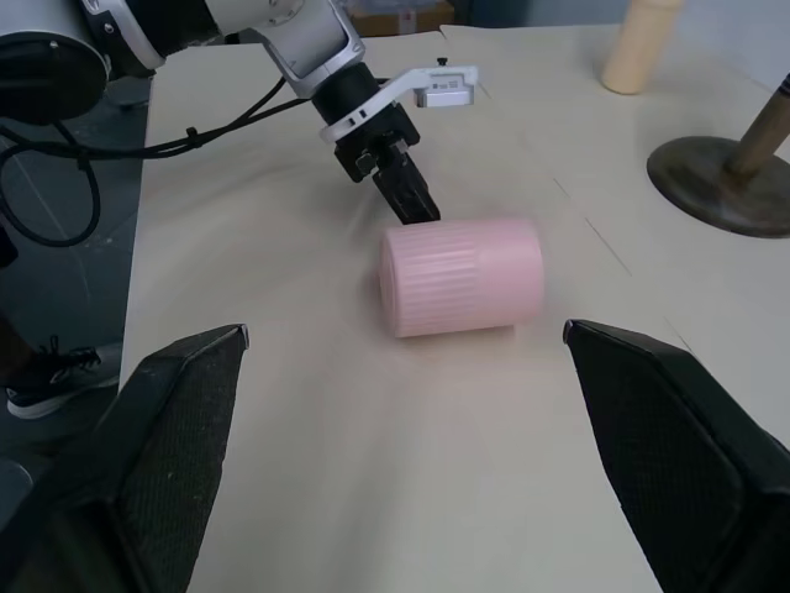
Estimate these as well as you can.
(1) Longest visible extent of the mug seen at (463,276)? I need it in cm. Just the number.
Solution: 10.1
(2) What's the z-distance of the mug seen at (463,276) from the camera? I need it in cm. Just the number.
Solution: 29.1
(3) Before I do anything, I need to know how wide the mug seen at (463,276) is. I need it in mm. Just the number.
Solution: 72
